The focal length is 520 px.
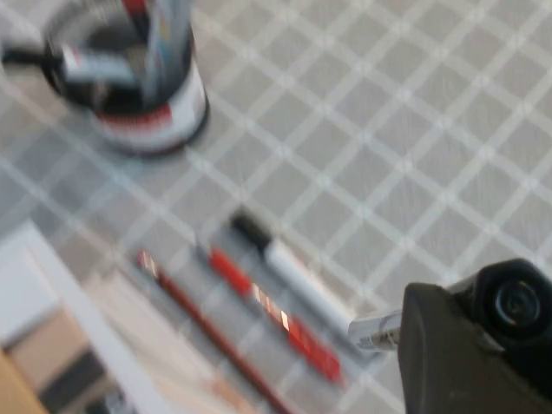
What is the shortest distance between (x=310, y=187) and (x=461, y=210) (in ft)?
0.357

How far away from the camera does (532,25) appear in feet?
1.338

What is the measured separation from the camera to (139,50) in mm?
339

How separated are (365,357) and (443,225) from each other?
0.108 m

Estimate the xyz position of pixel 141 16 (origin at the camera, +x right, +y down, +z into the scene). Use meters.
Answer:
(-0.081, -0.115, 0.320)

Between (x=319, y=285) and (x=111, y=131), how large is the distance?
175 mm

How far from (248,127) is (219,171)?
41mm

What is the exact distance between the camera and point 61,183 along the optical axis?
38.7cm

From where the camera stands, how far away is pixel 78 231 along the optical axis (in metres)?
0.379

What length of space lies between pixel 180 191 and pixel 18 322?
0.443 ft

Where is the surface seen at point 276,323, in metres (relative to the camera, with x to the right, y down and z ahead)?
(0.000, 0.080, 0.361)

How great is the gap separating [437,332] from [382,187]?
0.988ft

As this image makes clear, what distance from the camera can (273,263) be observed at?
0.365 m

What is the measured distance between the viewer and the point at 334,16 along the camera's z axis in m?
0.414

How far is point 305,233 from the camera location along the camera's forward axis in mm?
377

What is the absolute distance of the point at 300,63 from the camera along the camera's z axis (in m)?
0.405

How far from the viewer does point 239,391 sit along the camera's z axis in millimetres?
352

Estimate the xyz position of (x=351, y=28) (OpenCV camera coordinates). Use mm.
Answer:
(58, -138, 411)
